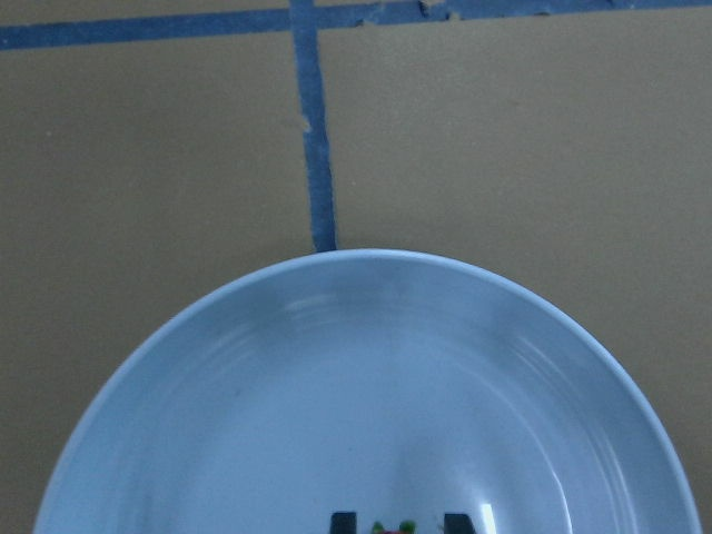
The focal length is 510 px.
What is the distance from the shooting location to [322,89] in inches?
7.80

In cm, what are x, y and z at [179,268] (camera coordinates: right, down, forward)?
(-6.4, 0.1, 18.5)

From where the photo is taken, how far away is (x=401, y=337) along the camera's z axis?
7.10 inches

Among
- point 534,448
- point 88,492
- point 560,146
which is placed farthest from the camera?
point 560,146

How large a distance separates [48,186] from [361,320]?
12.4cm

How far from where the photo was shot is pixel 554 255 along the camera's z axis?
0.634ft

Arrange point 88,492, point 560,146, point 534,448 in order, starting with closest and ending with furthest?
point 88,492 → point 534,448 → point 560,146

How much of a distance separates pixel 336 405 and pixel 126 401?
0.07 meters

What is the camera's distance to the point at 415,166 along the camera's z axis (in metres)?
0.20

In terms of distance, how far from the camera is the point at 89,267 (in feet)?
0.60

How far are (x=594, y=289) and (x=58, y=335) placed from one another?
7.63 inches

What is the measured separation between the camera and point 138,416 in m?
0.16

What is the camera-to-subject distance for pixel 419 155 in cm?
19.6

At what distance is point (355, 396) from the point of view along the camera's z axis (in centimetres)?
17.8

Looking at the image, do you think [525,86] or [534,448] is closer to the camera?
[534,448]

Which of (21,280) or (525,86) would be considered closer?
(21,280)

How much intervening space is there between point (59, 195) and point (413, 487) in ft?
0.53

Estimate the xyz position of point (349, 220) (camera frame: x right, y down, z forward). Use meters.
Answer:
(-0.003, -0.016, 0.191)

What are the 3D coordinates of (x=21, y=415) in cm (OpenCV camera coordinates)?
(-11.4, 5.1, 17.4)

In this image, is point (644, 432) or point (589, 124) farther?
point (589, 124)

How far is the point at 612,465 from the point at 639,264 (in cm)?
7.4

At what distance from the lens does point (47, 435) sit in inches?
6.84

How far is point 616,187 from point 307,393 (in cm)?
14.1
